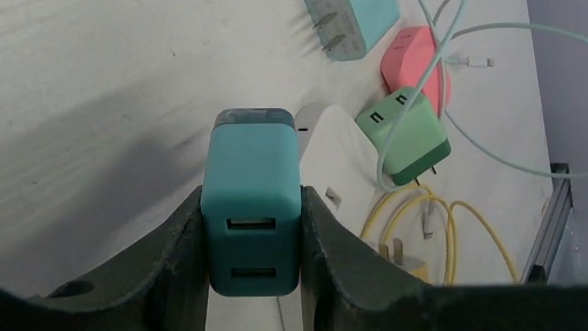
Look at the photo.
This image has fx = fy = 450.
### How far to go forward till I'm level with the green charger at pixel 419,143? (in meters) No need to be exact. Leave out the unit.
0.08

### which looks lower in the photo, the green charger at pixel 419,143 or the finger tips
the finger tips

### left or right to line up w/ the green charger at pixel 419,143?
right

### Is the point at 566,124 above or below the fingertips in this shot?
above

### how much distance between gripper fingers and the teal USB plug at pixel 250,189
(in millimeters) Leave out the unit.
32

